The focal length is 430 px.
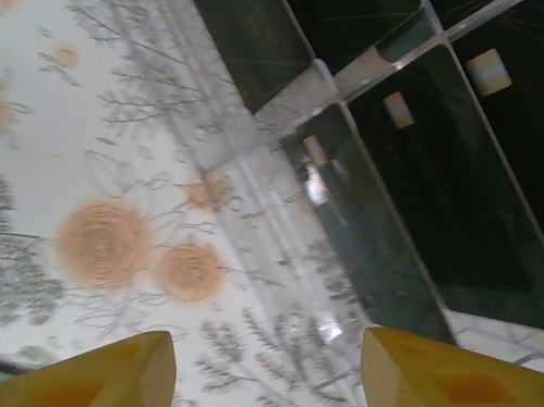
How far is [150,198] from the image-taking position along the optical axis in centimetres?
19.6

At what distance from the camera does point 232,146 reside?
0.652 ft

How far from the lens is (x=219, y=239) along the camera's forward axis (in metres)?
0.200

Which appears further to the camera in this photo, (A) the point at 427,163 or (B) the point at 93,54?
(B) the point at 93,54

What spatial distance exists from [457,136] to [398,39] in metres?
0.034

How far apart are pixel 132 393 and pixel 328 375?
0.511 feet

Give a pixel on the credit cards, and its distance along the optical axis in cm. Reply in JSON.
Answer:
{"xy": [435, 176], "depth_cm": 13.6}

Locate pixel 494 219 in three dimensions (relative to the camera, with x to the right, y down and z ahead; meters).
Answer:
(0.065, 0.005, 0.125)

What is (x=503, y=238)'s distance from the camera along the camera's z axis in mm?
125

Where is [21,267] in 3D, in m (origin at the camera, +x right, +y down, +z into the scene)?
(-0.115, 0.029, 0.193)

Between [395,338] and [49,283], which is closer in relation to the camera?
[395,338]

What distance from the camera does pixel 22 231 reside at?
192mm

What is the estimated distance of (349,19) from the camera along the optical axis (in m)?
0.133

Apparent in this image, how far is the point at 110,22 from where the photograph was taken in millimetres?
192

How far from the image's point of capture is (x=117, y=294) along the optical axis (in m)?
0.197

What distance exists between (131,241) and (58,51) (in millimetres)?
94

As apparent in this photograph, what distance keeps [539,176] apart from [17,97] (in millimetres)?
207

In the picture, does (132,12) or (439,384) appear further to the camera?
(132,12)

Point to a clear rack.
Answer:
[277,198]
